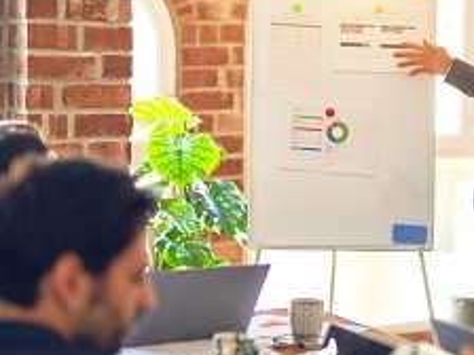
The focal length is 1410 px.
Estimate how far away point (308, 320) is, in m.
3.340
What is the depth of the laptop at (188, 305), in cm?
328.7
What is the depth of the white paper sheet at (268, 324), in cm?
357.9
